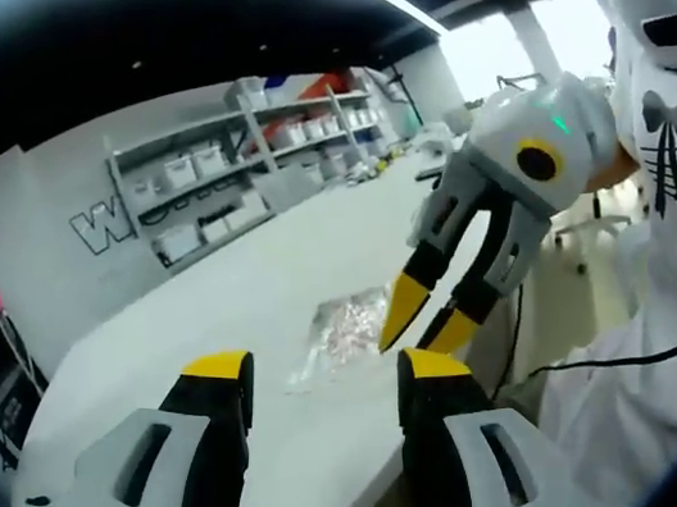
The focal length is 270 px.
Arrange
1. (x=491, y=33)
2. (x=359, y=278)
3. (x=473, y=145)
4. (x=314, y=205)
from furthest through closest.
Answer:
(x=491, y=33) → (x=314, y=205) → (x=359, y=278) → (x=473, y=145)

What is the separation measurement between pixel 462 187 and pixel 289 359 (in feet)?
0.654

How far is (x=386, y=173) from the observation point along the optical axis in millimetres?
1199

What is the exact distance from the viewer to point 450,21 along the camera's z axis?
3367 millimetres

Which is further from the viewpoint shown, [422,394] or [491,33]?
[491,33]

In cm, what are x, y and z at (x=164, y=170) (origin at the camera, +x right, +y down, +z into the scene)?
(-149.9, -69.5, 193.0)

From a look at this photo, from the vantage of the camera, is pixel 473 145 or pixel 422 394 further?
pixel 473 145

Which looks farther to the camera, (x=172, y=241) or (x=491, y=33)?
(x=491, y=33)

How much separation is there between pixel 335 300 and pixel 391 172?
3.178ft

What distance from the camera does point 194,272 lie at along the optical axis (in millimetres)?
950

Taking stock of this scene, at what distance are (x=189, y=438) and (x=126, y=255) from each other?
1.714 m

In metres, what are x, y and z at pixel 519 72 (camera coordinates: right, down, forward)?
(3.243, -3.044, 3.146)

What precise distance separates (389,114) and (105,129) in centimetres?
481.8

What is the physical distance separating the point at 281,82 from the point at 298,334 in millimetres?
4273

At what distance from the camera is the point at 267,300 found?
0.388 m

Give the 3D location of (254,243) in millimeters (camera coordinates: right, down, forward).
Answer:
(-294, -32, 925)

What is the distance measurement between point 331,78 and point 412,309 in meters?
5.246

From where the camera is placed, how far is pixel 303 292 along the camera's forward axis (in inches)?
14.21

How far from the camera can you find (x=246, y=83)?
254.0cm

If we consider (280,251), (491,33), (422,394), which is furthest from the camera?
(491,33)

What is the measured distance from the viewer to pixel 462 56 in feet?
12.105

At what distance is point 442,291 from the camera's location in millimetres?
237

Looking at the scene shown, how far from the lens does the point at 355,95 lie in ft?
12.921
